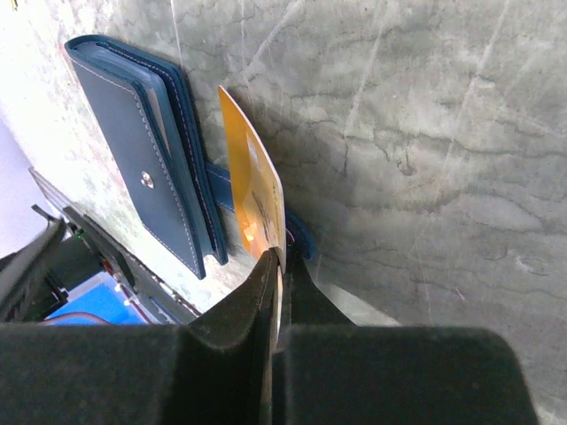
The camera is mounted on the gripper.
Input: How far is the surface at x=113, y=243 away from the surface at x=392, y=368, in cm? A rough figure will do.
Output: I get 49 cm.
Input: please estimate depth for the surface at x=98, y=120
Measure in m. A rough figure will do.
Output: About 0.19 m.
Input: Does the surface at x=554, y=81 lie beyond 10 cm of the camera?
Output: no
